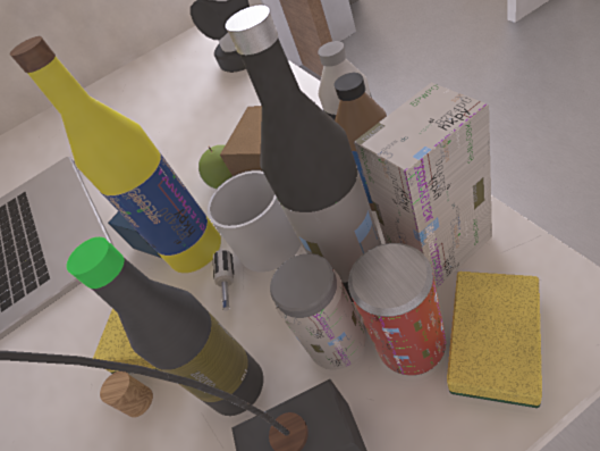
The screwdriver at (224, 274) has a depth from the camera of 54 cm.
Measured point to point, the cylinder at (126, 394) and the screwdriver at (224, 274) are 16 cm apart.
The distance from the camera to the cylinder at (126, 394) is 46 cm.
